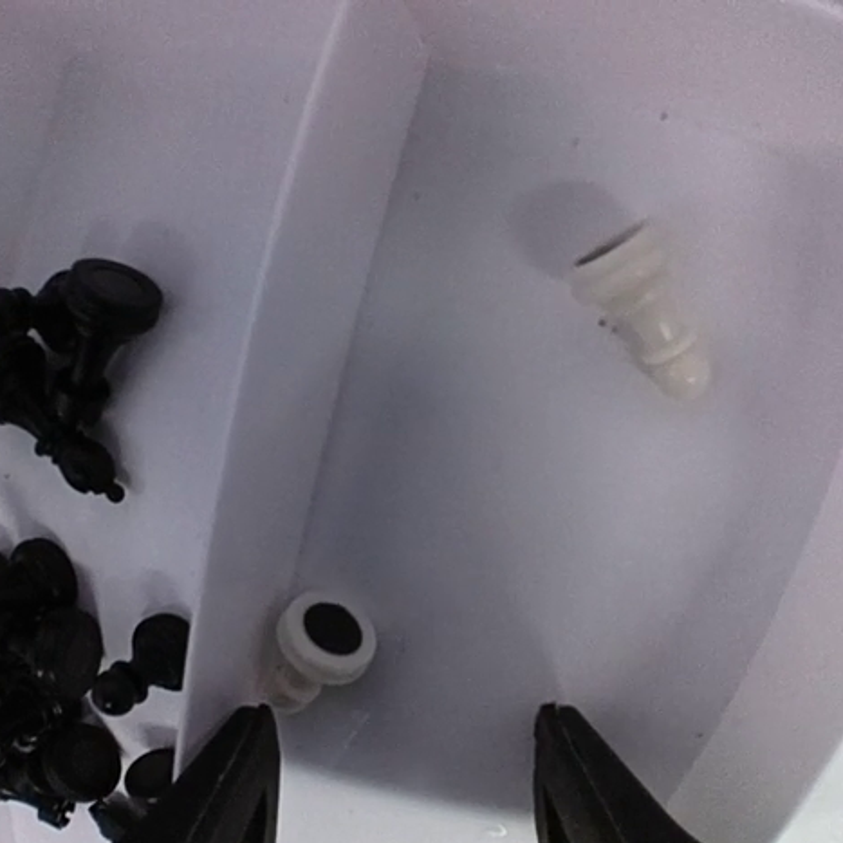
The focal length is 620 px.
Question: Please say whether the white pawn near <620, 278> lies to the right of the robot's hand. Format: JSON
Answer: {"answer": true}

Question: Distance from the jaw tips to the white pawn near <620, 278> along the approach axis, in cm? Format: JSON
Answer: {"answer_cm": 1.9}

